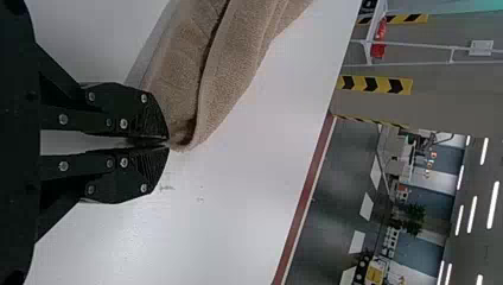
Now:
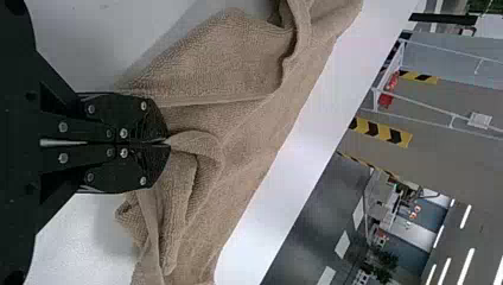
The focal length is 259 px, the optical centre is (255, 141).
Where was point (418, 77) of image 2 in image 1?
[407, 19]
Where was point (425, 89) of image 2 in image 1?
[417, 29]
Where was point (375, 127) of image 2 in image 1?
[373, 81]
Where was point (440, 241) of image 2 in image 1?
[463, 182]
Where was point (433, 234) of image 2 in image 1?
[454, 177]
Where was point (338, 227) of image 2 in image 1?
[358, 191]
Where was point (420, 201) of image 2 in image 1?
[435, 147]
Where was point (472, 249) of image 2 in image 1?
[497, 183]
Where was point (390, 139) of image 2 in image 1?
[391, 90]
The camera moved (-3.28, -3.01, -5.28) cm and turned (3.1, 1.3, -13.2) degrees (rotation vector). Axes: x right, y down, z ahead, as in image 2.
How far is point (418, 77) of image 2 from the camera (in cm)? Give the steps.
Match in image 1: (407, 19)
Lens distortion: small
Corrected for the turn = (407, 19) rotated by (-3.1, -1.3, 13.2) degrees = (418, 73)
Parallax in y = 73 - 77 = -4 px, too small to triangulate
Depth by eye ≈ 230.0 cm
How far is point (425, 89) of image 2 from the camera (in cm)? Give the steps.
Match in image 1: (417, 29)
Lens distortion: small
Corrected for the turn = (417, 29) rotated by (-3.1, -1.3, 13.2) degrees = (425, 84)
Parallax in y = 84 - 89 = -5 px, too small to triangulate
Depth by eye ≈ 222.3 cm
